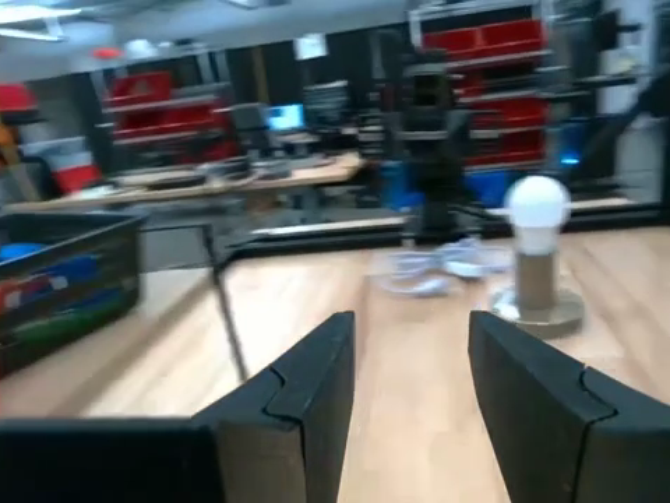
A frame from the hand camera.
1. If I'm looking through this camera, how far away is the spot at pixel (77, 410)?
18.2 inches
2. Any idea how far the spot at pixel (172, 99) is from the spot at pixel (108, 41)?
39.4 inches
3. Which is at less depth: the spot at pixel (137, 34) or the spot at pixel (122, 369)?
the spot at pixel (122, 369)
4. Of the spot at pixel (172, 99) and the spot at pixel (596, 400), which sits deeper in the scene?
the spot at pixel (172, 99)
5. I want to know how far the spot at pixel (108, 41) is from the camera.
204.6 inches
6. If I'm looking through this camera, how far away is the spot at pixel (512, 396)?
3.0 inches
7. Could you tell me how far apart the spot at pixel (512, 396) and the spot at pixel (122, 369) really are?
21.0 inches
